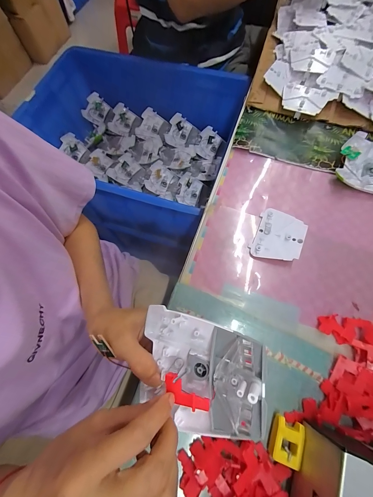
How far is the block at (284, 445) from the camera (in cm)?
24.8
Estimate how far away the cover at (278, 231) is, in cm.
33.5
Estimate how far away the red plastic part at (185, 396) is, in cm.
18.2
